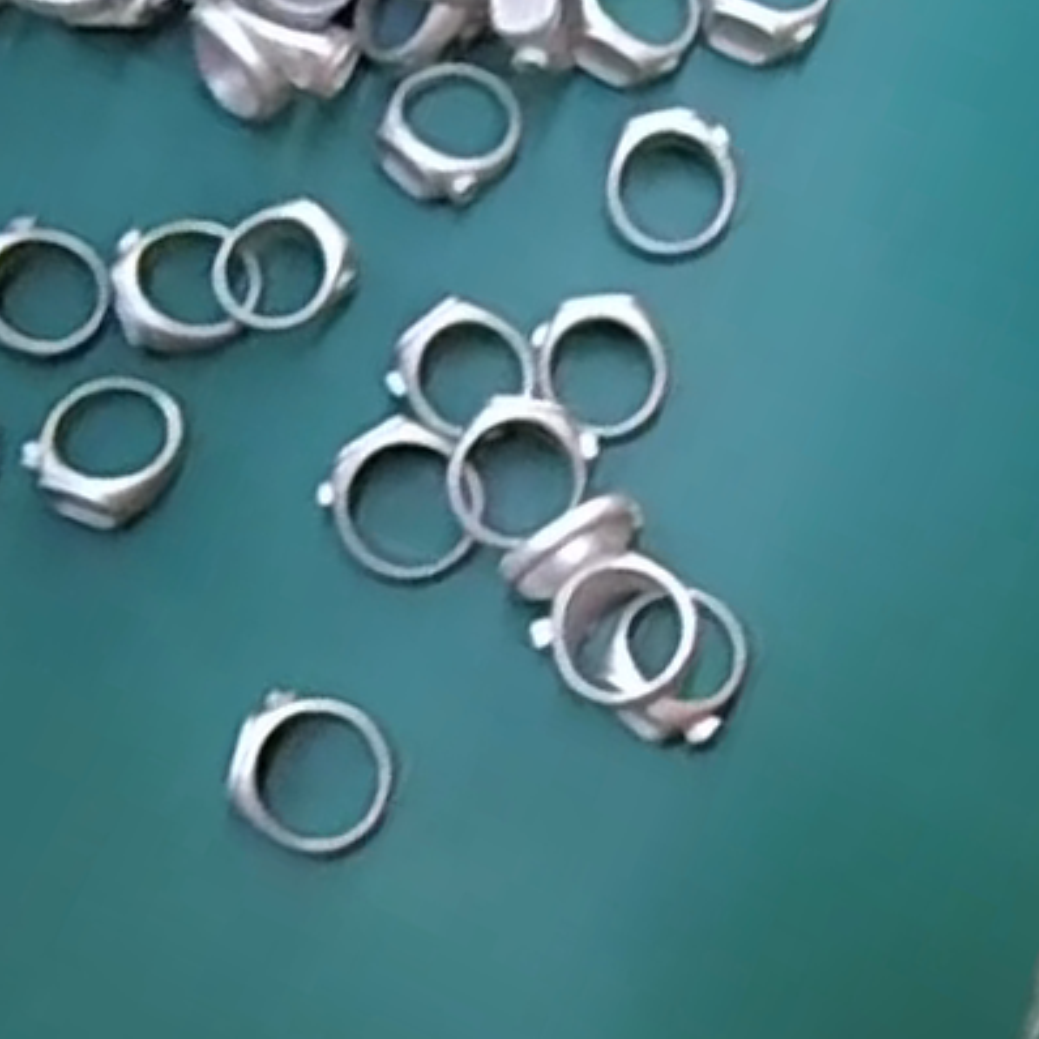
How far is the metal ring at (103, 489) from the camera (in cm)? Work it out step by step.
Endpoints: (155, 385), (60, 515)
Actual size ≈ 2.7 cm
Size in pixels = sqrt((155 - 60)^2 + (515 - 385)^2) = 161 px
Focal length ≈ 1810 px
Distance = focal length * actual size / size in pixels = 1810 * 2.7 / 161 = 30.4 cm
